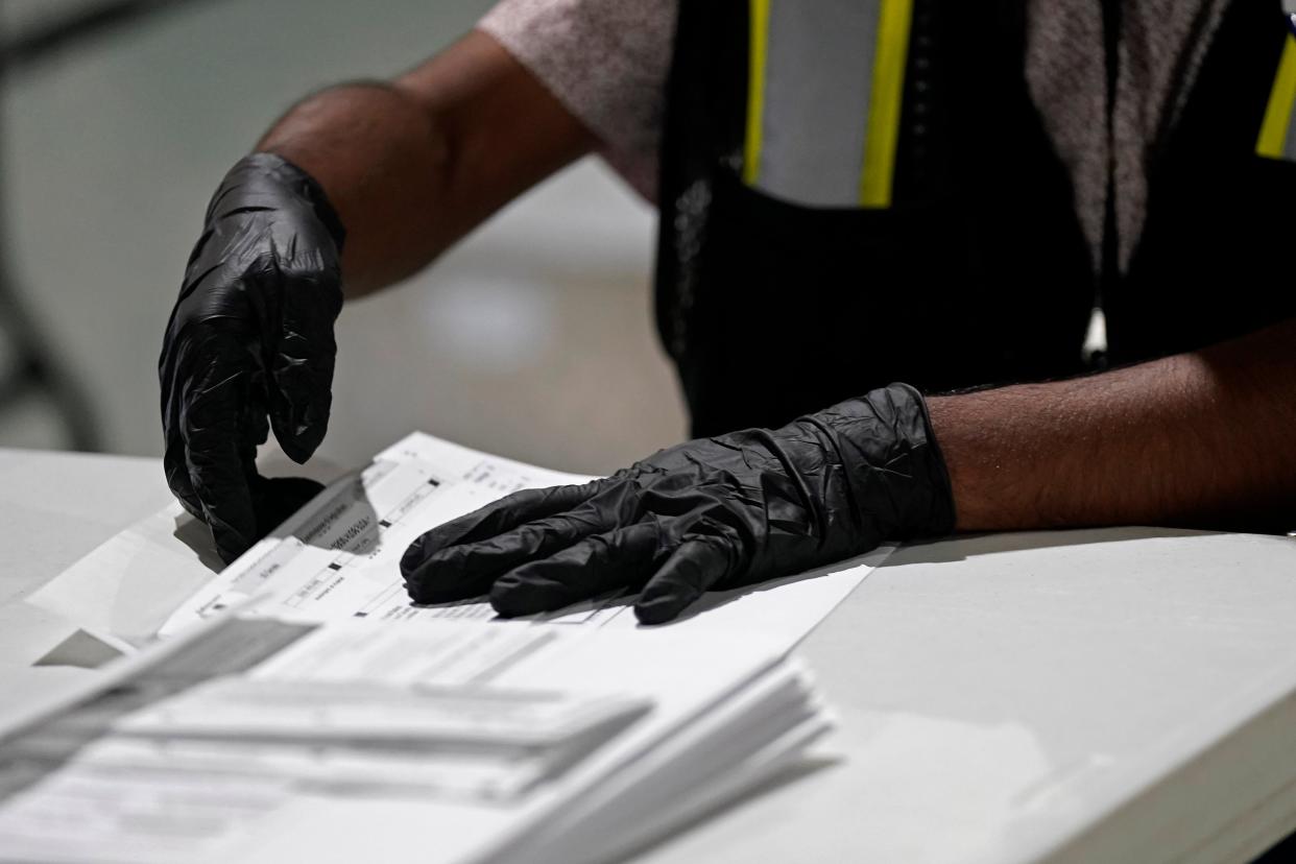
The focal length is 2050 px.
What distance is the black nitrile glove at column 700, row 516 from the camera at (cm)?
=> About 81 cm.
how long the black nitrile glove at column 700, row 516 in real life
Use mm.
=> It measures roughly 220 mm.
